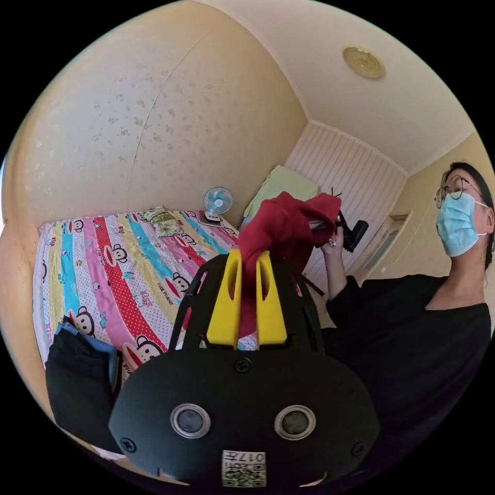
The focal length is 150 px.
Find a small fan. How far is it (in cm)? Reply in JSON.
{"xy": [217, 202], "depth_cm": 165.1}
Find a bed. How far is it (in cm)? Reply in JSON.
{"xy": [129, 273], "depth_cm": 70.3}
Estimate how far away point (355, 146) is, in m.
1.91
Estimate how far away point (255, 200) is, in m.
2.63
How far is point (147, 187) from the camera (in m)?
1.13
